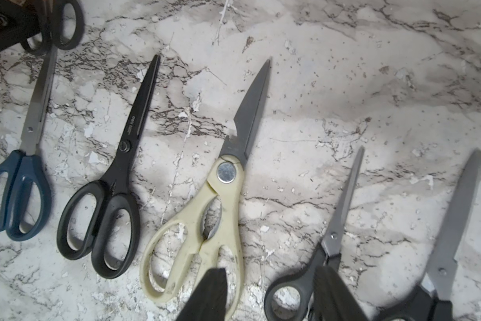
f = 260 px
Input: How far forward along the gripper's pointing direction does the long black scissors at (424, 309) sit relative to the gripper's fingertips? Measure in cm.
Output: 5.0
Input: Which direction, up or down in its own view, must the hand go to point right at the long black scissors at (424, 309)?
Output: down
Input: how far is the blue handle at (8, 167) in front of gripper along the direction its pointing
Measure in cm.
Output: 13.0
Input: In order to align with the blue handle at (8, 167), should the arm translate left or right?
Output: left
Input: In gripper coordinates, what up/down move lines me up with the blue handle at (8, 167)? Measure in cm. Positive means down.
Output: 3.9
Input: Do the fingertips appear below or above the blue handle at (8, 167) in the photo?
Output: below
